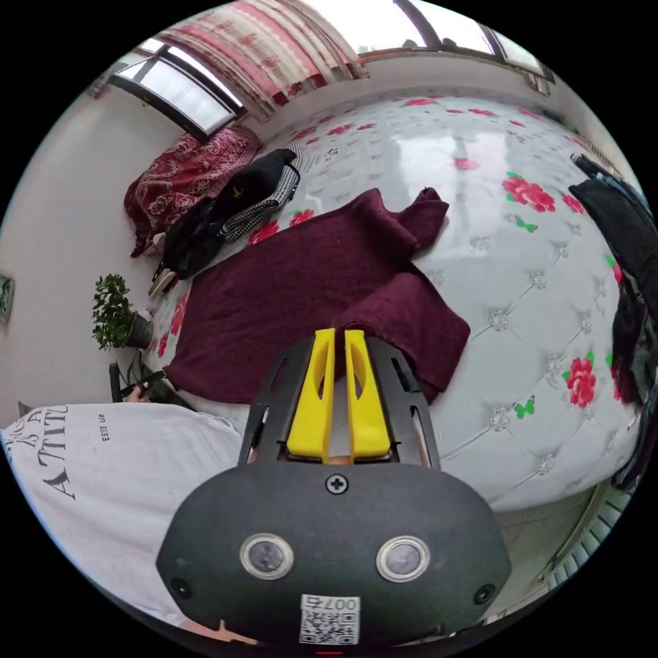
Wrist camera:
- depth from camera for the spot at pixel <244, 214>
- about 0.579 m
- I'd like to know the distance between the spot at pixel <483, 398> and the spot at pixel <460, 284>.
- about 0.178 m
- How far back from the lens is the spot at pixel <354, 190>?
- about 0.445 m
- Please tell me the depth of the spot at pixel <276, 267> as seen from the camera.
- about 0.458 m
